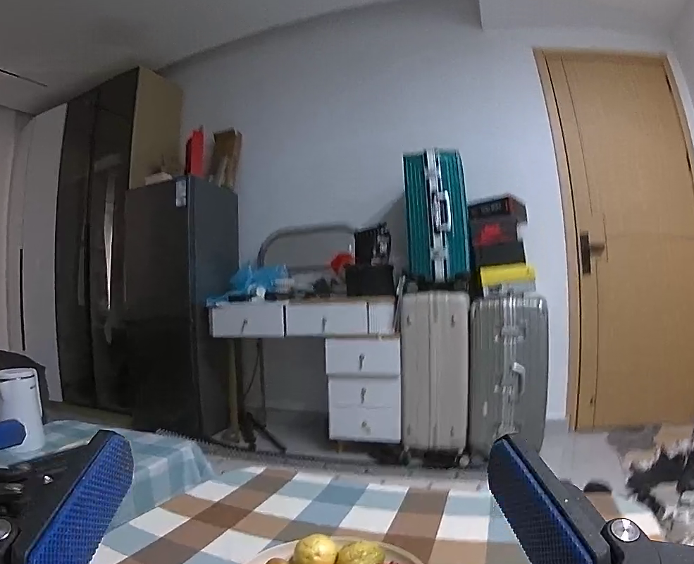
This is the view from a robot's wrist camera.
Query: The point at <77, 225> closer than 4 meters to the lens? Return a boolean.
Result: True
Query: Tell me whether the point at <401, 192> is closer to the camera than the point at <421, 368>. Return a boolean.
Result: False
Query: Give me the direct distance from the point at <628, 324> to the point at <397, 371>. Answer in meters. Roughly is fine.
Result: 1.4
Query: Distance from the point at <421, 368> to the point at <401, 192>? Answer in meters. Roughly is fine.
Result: 1.1
Query: How far would I have to move to get from the point at <77, 225> to the point at <643, 376> in a straight line? Answer in meters. Roughly is fine.
Result: 3.7
Query: Tell me how far into the scene the point at <628, 324> sits, measured from the camera. Answer in meters. Roughly is fine.
Result: 2.0
Query: Estimate how far from the lens the point at <643, 376> is. Answer in meters. Roughly is fine.
Result: 2.0
Query: How far does the camera sit from the point at <308, 96>? Answer in meters. Roughly is fine.
Result: 2.6
